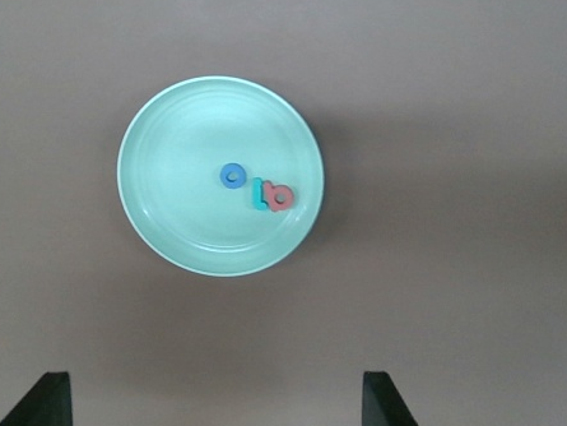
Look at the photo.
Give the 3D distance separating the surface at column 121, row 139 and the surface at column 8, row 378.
about 32.9 centimeters
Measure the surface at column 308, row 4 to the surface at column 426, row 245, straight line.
about 26.4 centimeters
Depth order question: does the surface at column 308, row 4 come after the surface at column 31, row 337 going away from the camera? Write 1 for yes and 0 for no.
0
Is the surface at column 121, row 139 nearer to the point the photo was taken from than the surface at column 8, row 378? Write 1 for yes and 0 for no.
1
